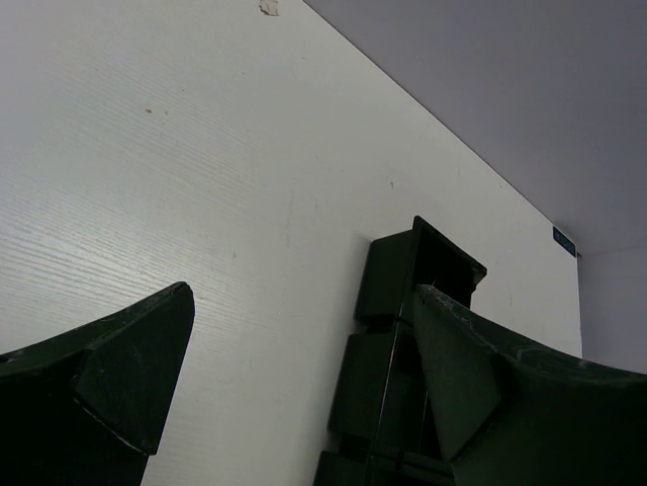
How far away does the surface at (372,371) sit from the point where this was shot (inches)? 15.0
Estimate the distance that separates the surface at (482,190) and the surface at (500,444). I need it in inches. 26.5
what is distance of the surface at (294,276) to the camera
I need it in inches. 16.4
Compare the surface at (500,444) with the surface at (482,190): which one is closer to the camera? surface at (500,444)
